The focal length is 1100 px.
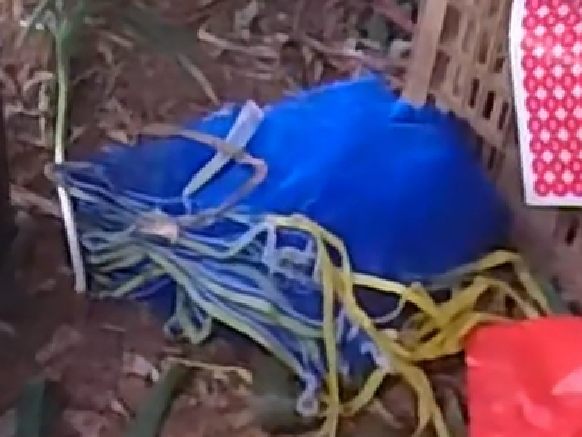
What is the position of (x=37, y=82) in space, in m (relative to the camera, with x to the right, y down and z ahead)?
(-0.337, -0.180, 1.434)

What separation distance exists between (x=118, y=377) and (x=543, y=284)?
462mm

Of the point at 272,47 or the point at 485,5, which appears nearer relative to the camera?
the point at 485,5

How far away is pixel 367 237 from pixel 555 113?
22.4cm

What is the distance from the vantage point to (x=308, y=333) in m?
1.063

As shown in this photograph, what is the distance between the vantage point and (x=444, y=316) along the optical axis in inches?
43.36

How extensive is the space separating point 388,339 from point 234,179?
257 mm

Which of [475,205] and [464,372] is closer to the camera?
[464,372]

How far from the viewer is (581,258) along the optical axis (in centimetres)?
122.1

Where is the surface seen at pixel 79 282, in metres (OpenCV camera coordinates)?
(-0.230, 0.071, 1.189)

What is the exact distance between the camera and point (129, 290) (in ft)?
3.879

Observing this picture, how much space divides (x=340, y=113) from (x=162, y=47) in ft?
1.314

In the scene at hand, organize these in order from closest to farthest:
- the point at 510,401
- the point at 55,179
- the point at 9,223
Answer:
the point at 510,401
the point at 9,223
the point at 55,179

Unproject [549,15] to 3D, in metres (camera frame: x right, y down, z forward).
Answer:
(0.256, -0.203, 1.127)

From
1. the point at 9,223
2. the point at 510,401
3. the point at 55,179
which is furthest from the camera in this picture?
the point at 55,179

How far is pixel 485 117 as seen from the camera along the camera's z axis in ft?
4.244

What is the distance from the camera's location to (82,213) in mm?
1264

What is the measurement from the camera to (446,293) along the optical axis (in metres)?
1.129

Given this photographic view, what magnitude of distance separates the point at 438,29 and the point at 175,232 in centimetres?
40.9

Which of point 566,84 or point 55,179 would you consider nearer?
point 566,84

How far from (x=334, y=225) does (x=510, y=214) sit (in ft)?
0.798

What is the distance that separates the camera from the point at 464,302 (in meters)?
1.138

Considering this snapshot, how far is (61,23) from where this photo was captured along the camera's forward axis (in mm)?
1532
